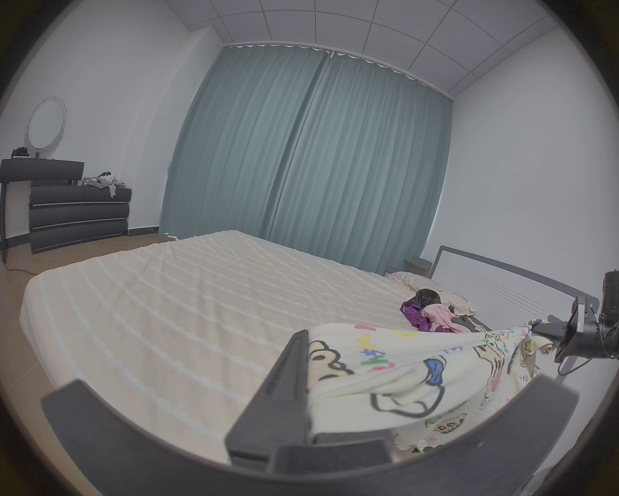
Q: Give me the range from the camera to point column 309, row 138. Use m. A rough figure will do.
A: 1.54 m.
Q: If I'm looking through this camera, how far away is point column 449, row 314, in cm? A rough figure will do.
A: 66 cm.
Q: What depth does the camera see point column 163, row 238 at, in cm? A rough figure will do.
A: 170 cm.
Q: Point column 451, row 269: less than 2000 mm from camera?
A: Yes.
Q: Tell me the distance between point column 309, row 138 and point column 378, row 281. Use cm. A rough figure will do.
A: 151 cm.
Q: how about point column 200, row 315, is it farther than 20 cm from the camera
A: Yes.
